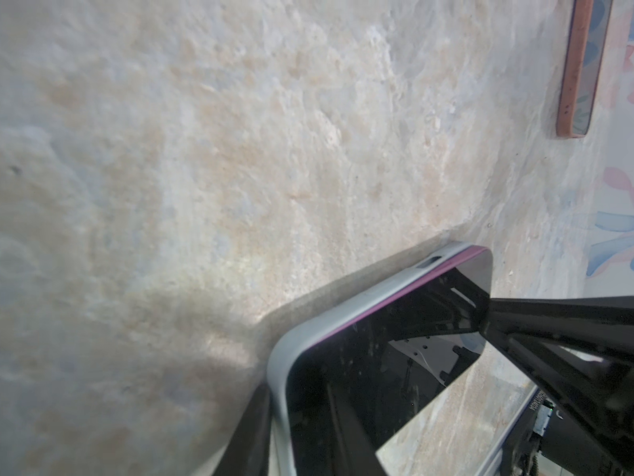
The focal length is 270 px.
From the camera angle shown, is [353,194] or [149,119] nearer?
[149,119]

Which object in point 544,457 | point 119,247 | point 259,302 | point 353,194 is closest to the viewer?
point 119,247

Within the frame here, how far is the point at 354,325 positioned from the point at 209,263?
0.191ft

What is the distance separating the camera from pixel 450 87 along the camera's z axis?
14.8 cm

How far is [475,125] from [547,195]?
179 mm

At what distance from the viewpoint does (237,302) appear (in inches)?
3.31

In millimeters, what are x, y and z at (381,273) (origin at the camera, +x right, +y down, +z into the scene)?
(31, 16, 130)

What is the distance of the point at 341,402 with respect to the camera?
8.1 centimetres

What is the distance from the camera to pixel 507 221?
0.739ft

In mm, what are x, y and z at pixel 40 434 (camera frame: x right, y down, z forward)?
(-65, 43, 56)

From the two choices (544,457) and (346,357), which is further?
(544,457)

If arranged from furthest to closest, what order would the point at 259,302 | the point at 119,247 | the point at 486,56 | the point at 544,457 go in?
the point at 544,457, the point at 486,56, the point at 259,302, the point at 119,247

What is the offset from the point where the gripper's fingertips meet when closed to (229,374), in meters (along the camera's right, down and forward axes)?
(-0.022, -0.011, -0.007)

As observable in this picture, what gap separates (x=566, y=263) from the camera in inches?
15.32

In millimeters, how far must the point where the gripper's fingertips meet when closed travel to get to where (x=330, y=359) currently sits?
17

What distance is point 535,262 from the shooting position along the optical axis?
11.60 inches

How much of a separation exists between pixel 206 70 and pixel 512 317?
183mm

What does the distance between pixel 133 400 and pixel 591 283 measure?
2.457 ft

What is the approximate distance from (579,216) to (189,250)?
511mm

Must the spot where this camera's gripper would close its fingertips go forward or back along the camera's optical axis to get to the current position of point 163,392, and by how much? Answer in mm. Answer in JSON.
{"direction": "back", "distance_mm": 20}

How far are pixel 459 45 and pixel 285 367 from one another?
0.17 metres

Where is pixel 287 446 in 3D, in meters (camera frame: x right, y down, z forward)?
(-0.011, 0.068, 0.091)

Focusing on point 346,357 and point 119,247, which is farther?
point 346,357

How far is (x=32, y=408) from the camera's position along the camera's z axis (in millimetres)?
55

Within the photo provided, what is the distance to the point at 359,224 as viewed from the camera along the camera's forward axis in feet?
0.38

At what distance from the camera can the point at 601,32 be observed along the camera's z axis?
271mm

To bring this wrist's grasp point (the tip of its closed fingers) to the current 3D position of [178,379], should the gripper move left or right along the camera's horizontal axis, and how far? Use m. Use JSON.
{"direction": "left", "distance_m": 0.034}
